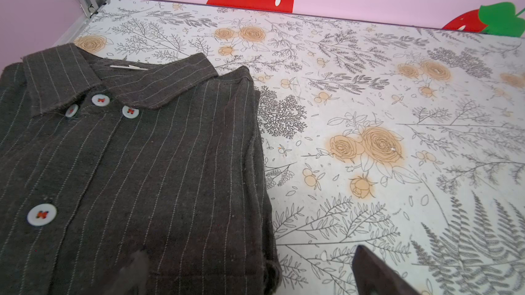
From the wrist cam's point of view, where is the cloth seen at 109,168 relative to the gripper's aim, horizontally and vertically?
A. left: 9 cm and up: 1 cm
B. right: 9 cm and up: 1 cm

A.

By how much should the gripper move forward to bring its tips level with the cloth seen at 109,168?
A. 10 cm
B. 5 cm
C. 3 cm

B.

